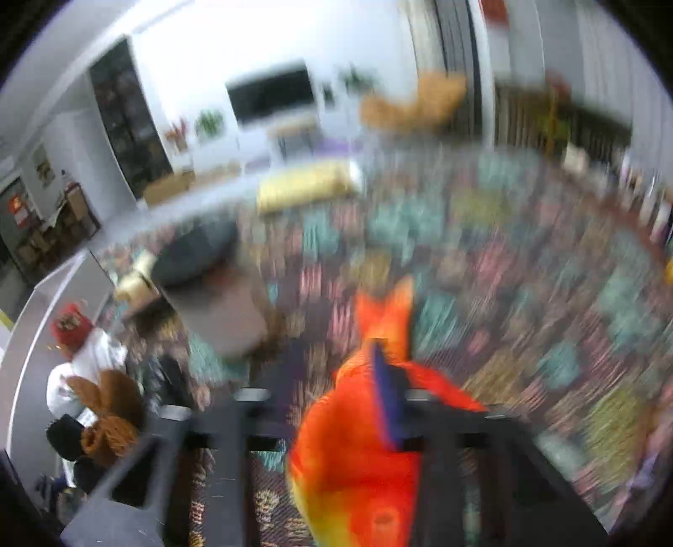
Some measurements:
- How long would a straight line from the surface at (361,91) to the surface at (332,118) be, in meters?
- around 0.462 meters
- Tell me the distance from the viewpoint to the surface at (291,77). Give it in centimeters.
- around 211.7 centimeters
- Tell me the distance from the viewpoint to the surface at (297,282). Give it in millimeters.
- around 314 millimeters
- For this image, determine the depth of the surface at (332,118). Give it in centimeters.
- around 239.1 centimeters
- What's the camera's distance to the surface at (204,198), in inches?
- around 90.9 inches
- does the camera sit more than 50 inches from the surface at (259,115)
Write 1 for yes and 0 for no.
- 1
